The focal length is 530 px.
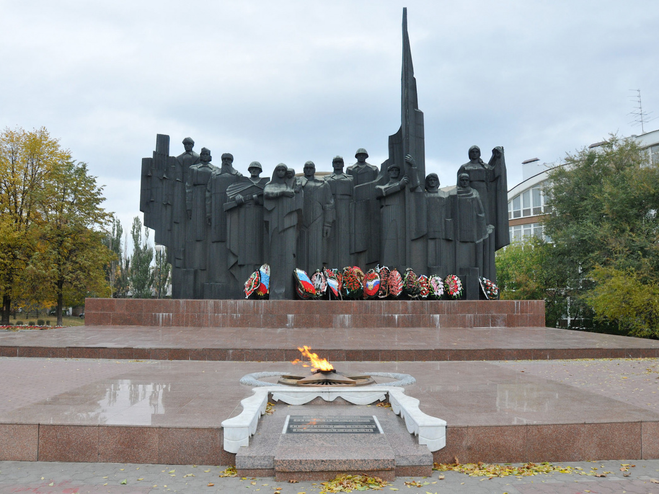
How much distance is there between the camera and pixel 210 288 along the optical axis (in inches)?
621

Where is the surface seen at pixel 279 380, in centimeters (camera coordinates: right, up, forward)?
(-53, -143, 561)

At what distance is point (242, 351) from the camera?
9572mm

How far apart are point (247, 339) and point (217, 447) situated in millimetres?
7002

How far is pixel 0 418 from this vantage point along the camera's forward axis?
4075 millimetres

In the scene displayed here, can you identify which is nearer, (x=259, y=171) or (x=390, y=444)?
(x=390, y=444)

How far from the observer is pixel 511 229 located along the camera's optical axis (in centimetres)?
3899

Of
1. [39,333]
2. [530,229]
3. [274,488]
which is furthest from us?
[530,229]

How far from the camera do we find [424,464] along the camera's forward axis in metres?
3.67

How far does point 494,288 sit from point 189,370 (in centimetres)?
1053

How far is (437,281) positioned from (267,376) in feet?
30.6

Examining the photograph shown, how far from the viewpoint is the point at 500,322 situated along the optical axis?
13.7 metres

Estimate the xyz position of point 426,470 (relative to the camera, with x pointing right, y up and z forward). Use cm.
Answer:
(67, -155, 366)

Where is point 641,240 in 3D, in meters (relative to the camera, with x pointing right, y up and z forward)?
(10.80, 0.24, 18.39)

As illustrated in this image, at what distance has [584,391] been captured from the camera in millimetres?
5419

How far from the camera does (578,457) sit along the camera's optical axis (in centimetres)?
406

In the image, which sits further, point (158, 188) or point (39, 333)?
point (158, 188)

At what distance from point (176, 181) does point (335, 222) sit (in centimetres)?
525

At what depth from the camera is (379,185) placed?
1551 cm

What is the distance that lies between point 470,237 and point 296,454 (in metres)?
12.7

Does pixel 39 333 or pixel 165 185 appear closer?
pixel 39 333

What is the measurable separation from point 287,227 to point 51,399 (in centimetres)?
953

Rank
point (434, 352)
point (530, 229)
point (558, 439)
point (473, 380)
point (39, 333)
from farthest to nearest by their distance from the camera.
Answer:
point (530, 229), point (39, 333), point (434, 352), point (473, 380), point (558, 439)
